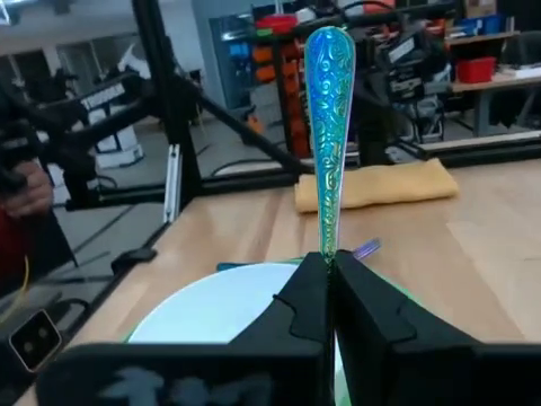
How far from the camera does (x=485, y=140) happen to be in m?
0.753

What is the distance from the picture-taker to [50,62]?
4.769m

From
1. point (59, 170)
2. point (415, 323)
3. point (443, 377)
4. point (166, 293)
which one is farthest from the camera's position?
point (59, 170)

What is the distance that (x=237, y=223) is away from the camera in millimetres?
580

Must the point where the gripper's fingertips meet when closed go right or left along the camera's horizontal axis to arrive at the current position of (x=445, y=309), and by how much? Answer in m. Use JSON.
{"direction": "right", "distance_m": 0.142}

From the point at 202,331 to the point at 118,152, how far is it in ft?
14.871

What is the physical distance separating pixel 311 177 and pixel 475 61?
1.921 meters

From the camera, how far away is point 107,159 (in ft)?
14.249

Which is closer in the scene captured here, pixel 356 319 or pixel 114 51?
pixel 356 319

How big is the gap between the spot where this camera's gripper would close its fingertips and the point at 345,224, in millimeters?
412

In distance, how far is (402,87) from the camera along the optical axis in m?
0.515

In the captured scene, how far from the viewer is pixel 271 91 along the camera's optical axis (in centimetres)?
266.8

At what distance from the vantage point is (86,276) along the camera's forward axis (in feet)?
7.378

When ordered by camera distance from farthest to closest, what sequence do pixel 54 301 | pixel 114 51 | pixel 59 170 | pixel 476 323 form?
pixel 114 51 > pixel 59 170 > pixel 54 301 > pixel 476 323

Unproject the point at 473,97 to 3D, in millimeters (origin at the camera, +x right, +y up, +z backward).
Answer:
(1394, 722, -2408)

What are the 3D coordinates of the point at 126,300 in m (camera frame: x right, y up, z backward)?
(-0.166, -0.113, -0.432)

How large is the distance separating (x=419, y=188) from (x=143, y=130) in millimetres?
5310

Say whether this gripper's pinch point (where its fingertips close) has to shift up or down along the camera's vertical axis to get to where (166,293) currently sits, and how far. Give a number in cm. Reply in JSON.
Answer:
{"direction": "down", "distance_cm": 8.6}

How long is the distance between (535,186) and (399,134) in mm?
233

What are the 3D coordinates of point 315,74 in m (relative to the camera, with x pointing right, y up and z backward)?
(0.014, 0.041, -0.116)

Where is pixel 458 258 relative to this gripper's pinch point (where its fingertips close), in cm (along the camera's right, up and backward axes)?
(18.9, -4.2, -28.0)

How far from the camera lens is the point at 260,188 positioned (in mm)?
710

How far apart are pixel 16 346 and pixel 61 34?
545.6 centimetres

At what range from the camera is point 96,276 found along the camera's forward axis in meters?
2.226

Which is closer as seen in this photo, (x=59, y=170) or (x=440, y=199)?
(x=440, y=199)

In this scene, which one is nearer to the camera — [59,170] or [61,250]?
[59,170]

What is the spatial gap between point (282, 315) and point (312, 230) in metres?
0.450
